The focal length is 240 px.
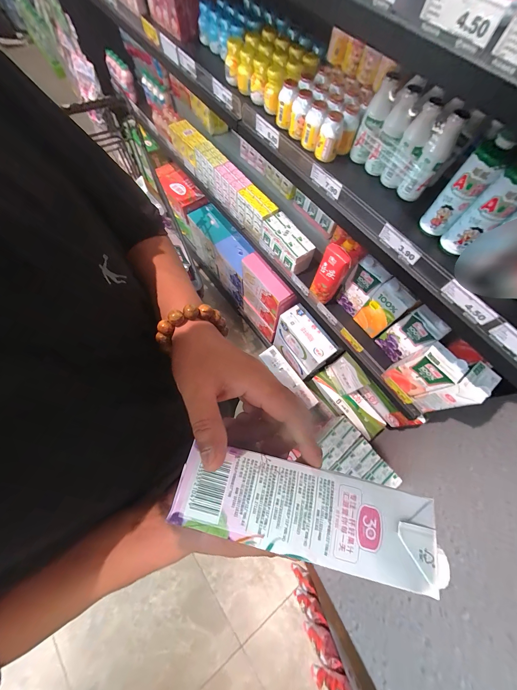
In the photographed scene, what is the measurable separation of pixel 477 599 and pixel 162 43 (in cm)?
143.8

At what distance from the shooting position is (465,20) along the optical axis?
248mm

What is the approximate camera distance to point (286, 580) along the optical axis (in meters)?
1.05

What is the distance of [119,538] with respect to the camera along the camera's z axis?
25.0 centimetres

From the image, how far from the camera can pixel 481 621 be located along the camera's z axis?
0.35m

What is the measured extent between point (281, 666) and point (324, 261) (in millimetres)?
1526

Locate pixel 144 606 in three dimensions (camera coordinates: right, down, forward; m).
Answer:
(-0.481, 1.105, 1.010)

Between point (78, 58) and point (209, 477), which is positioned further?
point (78, 58)

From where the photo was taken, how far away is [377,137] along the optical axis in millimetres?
498

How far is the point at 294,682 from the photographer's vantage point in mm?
912

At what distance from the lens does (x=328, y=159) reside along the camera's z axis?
1.846 feet

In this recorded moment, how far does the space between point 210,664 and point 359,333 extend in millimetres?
1426

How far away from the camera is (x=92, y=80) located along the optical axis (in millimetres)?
1094

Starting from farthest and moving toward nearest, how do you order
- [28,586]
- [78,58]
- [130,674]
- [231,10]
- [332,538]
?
[78,58]
[130,674]
[231,10]
[28,586]
[332,538]

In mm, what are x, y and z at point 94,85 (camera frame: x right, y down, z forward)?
(-756, -1199, 1102)

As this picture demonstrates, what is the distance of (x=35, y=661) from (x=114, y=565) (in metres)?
1.42

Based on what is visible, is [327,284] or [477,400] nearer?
[477,400]

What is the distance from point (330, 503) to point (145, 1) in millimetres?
1373

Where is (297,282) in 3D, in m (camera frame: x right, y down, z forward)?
(0.137, -0.217, 0.835)

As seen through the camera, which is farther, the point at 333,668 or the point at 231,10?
the point at 231,10

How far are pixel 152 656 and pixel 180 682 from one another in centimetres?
14.0

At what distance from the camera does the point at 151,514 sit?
254mm

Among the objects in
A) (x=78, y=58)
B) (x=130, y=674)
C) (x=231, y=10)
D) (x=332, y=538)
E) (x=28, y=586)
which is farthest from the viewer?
(x=78, y=58)
